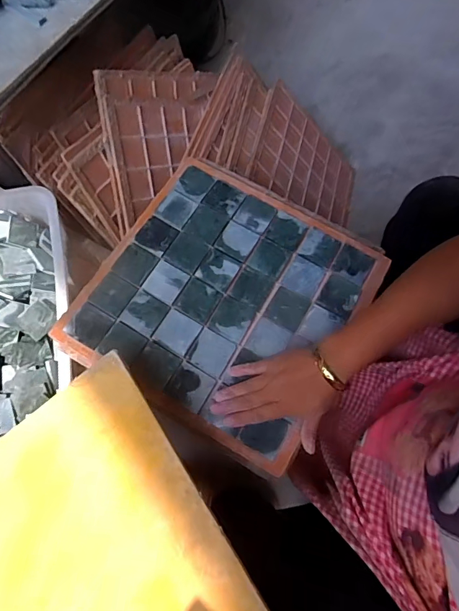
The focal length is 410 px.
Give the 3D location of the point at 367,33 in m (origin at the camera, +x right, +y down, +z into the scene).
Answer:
(0.430, -0.850, 1.285)

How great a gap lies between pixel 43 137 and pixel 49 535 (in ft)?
1.889

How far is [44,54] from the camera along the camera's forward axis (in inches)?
21.52

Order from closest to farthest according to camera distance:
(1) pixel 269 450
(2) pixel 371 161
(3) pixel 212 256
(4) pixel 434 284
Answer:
1. (4) pixel 434 284
2. (1) pixel 269 450
3. (3) pixel 212 256
4. (2) pixel 371 161

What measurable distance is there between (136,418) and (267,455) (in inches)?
6.66

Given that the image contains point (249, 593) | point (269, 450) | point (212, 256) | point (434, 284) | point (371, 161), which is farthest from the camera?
point (371, 161)

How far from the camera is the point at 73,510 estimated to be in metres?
0.430

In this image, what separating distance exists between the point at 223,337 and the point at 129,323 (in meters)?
0.124

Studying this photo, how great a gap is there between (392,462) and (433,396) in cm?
8.1

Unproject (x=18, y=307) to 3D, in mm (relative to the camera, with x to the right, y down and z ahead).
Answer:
(-346, 3, 676)

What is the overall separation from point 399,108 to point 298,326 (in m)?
0.941

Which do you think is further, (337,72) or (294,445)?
(337,72)

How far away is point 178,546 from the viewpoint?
1.275 ft

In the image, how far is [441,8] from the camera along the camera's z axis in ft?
4.331

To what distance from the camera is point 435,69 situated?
1.228m

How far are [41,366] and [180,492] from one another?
349 mm

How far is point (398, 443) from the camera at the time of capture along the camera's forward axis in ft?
1.418

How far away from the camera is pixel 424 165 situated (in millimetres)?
1103

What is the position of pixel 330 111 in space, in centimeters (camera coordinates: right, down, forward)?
(28.0, -54.0, 114.6)

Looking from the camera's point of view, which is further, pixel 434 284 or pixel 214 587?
pixel 434 284

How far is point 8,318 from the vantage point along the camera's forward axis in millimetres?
662

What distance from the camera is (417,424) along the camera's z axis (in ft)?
1.396

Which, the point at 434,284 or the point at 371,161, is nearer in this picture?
the point at 434,284
